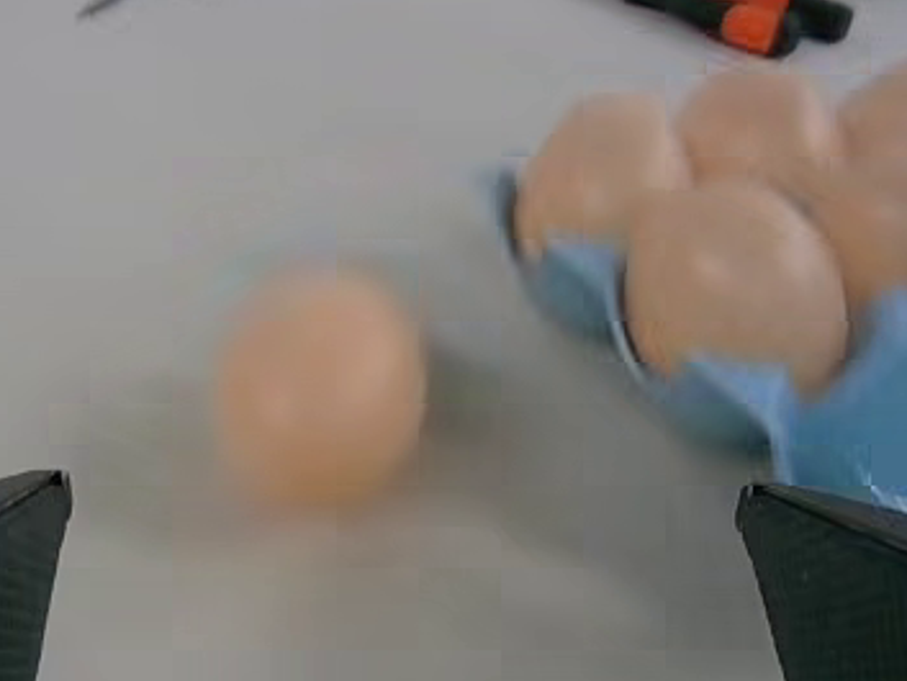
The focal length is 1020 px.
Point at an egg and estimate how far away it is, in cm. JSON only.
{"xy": [325, 384], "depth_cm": 17.3}
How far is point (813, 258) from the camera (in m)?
0.190
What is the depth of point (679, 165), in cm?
22.8
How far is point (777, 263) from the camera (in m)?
0.191
